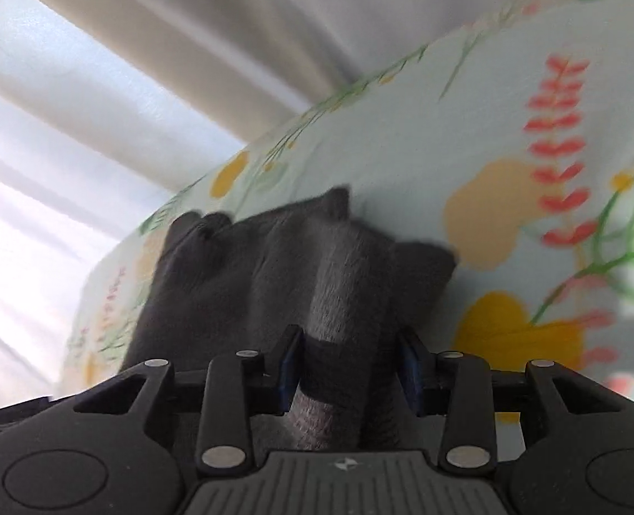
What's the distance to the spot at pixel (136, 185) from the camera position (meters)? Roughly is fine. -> About 0.50 meters.
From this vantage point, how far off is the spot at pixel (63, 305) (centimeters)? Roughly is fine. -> About 72 centimeters.
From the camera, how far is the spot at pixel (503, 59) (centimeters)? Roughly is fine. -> About 21 centimeters.
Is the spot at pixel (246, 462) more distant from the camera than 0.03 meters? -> Yes.
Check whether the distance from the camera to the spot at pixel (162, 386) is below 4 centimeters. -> No.
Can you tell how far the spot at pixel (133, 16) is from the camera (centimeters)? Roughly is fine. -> About 27 centimeters.
